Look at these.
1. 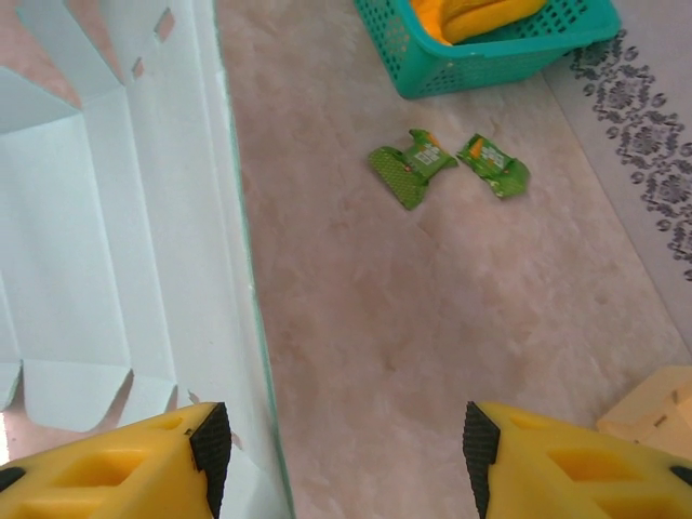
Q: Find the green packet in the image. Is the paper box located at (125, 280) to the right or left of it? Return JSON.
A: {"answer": "left"}
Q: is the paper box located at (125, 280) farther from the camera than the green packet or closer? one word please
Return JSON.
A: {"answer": "closer"}
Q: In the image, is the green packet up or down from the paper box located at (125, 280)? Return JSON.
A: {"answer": "up"}
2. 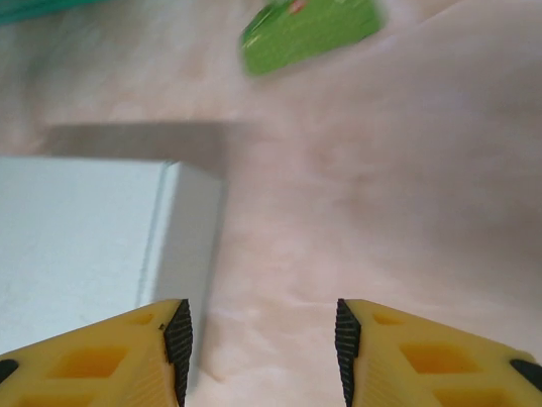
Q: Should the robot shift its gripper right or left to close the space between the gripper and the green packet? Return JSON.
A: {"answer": "right"}
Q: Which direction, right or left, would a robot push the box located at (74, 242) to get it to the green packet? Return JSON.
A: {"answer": "right"}
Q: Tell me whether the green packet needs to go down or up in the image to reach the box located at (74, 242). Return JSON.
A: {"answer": "down"}
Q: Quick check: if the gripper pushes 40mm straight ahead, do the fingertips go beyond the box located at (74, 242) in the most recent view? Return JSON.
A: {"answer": false}
